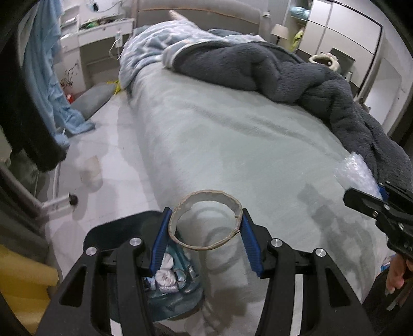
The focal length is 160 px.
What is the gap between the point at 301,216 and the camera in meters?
0.169

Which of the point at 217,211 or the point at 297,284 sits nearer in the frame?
the point at 297,284

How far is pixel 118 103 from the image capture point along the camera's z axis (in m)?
1.027

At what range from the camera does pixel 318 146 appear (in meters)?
0.270

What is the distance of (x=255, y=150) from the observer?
0.231m

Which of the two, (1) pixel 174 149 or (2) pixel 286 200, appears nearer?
(2) pixel 286 200

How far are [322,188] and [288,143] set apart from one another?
0.333 feet

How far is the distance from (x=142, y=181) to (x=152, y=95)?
0.418 m

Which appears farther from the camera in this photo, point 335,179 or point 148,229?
point 335,179

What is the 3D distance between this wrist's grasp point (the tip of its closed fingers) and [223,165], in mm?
96

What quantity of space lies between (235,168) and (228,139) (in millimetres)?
56

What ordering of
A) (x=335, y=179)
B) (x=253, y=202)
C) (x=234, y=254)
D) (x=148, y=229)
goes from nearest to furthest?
(x=148, y=229)
(x=234, y=254)
(x=253, y=202)
(x=335, y=179)

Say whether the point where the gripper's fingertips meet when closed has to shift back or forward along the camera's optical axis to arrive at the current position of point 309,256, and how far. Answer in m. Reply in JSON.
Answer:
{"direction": "back", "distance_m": 0.066}

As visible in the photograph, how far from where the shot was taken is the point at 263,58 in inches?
11.61

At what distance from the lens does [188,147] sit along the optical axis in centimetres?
24.1

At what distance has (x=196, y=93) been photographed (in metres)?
0.325

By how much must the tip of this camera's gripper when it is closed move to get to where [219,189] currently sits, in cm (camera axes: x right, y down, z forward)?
(1.8, -1.2, 6.5)

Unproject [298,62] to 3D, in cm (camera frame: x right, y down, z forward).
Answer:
(34.7, -40.3, 41.1)

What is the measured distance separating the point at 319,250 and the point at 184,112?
28.7 cm

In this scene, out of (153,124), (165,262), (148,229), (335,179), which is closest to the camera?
(148,229)

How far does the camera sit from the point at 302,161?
0.757 ft

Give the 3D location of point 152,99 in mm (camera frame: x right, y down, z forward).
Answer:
(-132, -180, 351)

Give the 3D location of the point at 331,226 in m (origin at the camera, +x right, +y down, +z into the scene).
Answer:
(0.178, 0.078, 0.161)

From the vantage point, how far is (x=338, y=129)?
1.055ft

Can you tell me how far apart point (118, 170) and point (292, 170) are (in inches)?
28.35

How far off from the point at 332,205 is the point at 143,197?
2.093 feet

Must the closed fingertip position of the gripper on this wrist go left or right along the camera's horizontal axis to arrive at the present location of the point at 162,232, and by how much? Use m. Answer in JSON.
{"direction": "left", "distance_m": 0.026}
